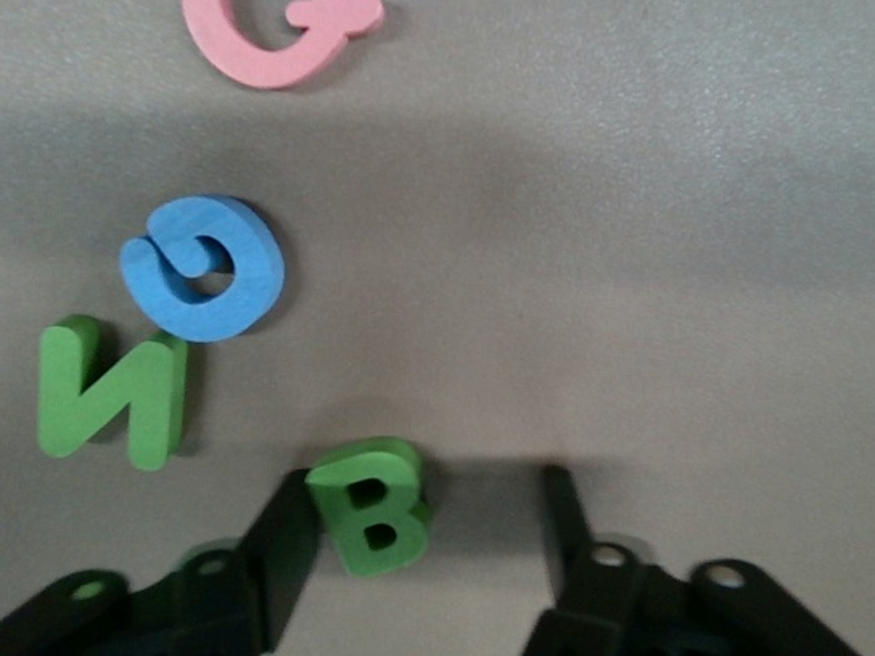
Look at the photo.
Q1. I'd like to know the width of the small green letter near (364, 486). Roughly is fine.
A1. 2 centimetres

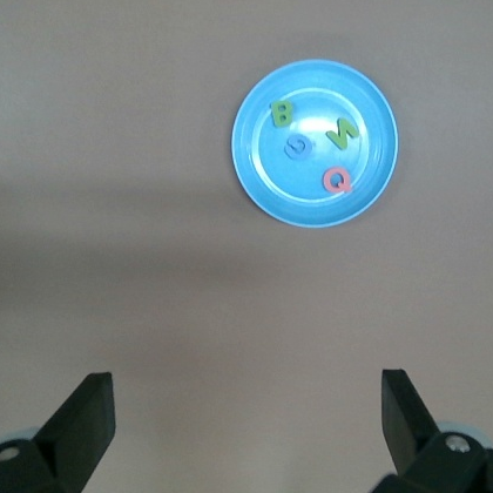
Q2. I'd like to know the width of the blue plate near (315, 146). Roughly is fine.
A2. 20 centimetres

